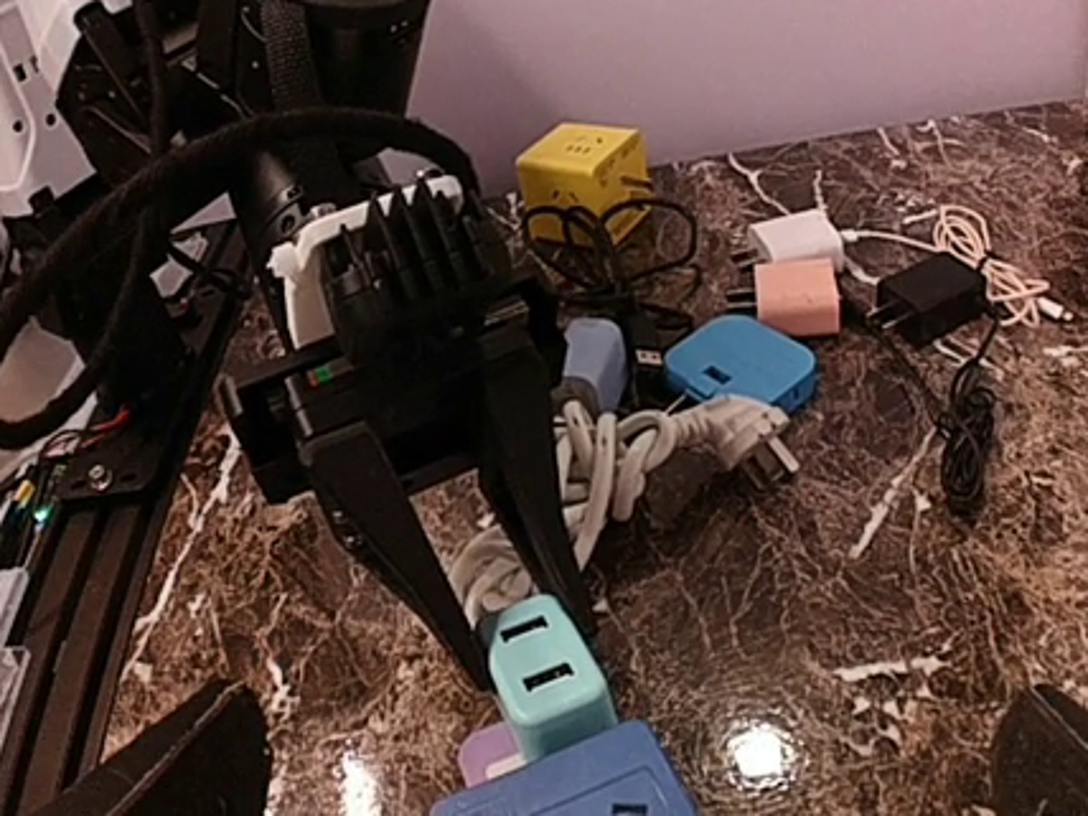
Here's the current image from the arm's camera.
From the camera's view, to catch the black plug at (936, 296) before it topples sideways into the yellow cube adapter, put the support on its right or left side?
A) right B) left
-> B)
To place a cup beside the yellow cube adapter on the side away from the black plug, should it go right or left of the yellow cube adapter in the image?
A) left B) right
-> A)
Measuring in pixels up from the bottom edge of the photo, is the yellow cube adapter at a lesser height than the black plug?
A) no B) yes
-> A)
